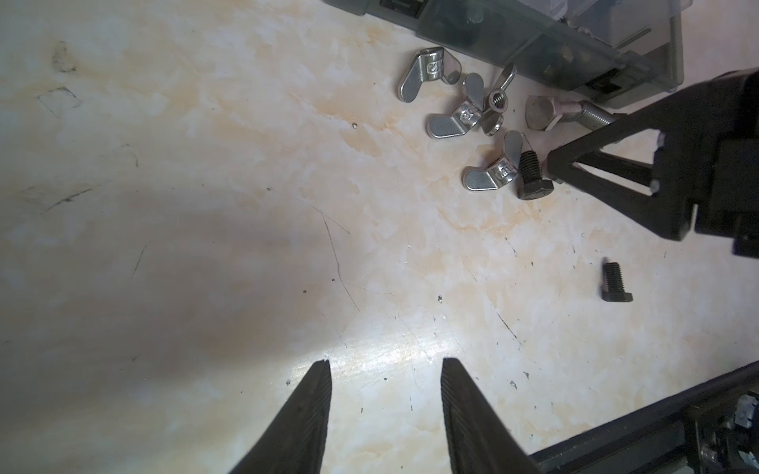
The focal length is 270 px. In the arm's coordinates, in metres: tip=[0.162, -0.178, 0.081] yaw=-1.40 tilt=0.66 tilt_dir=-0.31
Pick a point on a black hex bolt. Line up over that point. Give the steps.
Black hex bolt: pixel (615, 295)
Where the gripper would land: (341, 330)
Error right in the image: about 0.241 m
Error up in the image: about 0.009 m
Image right, in the arm's axes = (cos(yaw), sin(yaw)) = (cos(-1.40), sin(-1.40)) = (0.170, -0.985)
Image up, in the arm's axes = (-sin(yaw), cos(yaw)) = (0.985, 0.170)
Move = error right * image right + error up * image up = 0.241 * (0.170, -0.985) + 0.009 * (0.985, 0.170) = (0.050, -0.236) m
Goal = tip + move = (0.162, -0.178) + (0.050, -0.236) = (0.212, -0.414) m
Length of the move = sqrt(0.050^2 + (-0.236)^2) = 0.241 m
Lined up to begin with (within 0.02 m)? 0.241 >= 0.02, so no
